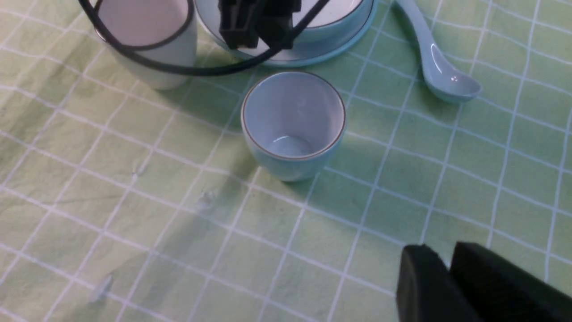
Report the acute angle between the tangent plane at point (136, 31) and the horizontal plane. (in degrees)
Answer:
About 69 degrees
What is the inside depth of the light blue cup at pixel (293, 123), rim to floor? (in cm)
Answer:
About 7 cm
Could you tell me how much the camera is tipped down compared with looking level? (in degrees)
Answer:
About 66 degrees
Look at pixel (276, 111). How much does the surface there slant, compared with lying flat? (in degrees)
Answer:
About 83 degrees
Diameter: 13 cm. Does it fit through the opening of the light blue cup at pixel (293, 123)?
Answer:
Nope
